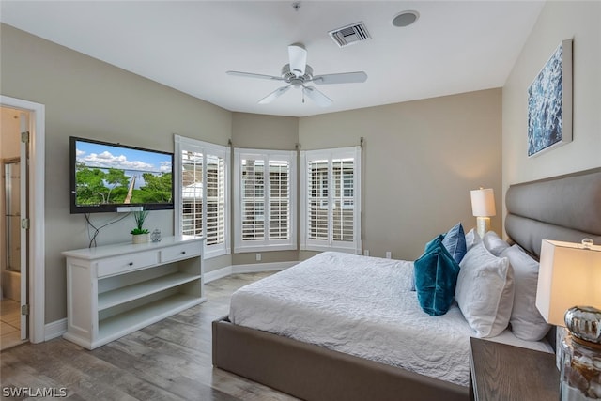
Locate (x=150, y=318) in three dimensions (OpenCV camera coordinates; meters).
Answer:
(-1.67, 1.32, 3.13)

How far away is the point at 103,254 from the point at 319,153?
141 inches

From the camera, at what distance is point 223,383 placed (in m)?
2.13

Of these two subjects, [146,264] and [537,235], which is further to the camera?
[146,264]

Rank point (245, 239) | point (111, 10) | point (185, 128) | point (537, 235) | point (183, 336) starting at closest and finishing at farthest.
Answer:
1. point (537, 235)
2. point (111, 10)
3. point (183, 336)
4. point (185, 128)
5. point (245, 239)

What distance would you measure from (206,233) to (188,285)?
919 mm

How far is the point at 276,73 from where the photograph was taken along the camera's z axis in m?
3.49

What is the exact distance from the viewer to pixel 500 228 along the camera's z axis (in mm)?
3877

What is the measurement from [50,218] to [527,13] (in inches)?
185

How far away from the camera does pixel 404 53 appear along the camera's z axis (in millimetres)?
2965

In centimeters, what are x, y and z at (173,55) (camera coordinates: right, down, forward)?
(-138, -157, 305)

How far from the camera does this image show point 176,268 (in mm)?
3918

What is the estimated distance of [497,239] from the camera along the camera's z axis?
254 centimetres

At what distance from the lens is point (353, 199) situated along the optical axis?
4.87 meters

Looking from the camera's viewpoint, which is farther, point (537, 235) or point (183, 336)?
point (183, 336)

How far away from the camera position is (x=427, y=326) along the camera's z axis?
1.69m

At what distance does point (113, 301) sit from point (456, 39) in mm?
4235

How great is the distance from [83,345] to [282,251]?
3.19 meters

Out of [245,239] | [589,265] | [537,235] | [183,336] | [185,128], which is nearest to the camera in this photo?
[589,265]

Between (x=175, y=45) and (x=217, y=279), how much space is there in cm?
345

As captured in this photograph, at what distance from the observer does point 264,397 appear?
1.98 metres

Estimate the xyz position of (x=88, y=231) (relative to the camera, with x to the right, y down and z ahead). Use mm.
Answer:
(-2303, 337, 3051)
